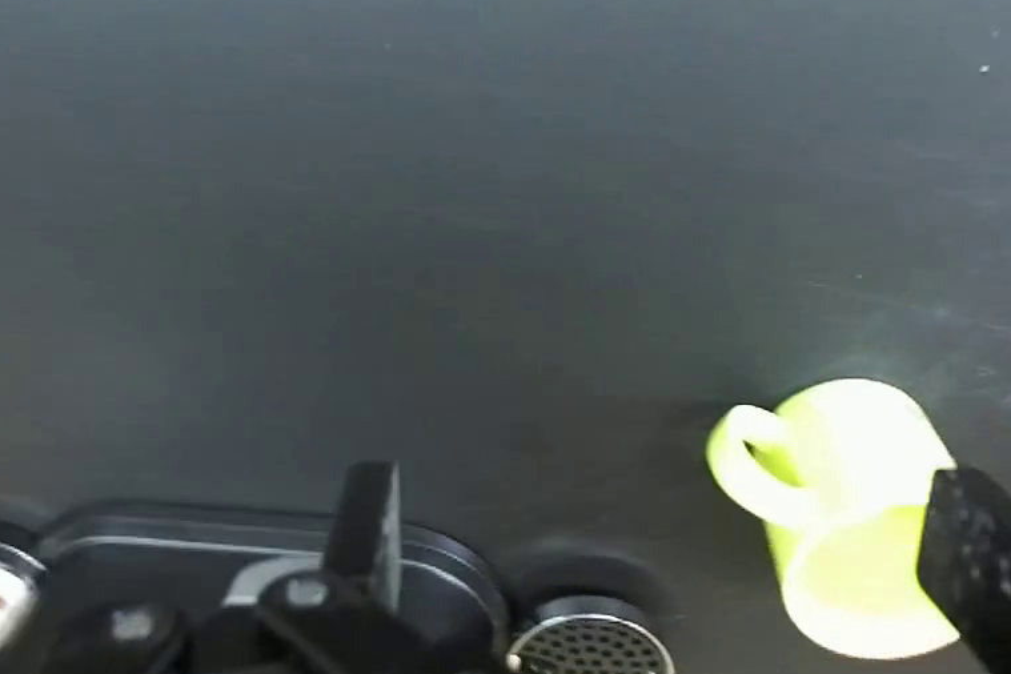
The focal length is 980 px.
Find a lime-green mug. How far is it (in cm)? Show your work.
Position in the image: (825, 462)
Endpoints: (794, 396), (932, 650)
Apparent span = √((932 − 794)² + (650 − 396)²) = 289 px
Physical span ≈ 12.5 cm
Depth = focal length × physical span ÷ apparent span = 980 × 12.5 ÷ 289 = 42.4 cm
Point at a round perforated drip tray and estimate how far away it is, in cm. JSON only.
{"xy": [588, 649], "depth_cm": 51.9}
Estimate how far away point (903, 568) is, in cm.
41.7
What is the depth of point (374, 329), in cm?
46.8
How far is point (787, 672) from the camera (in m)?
0.562
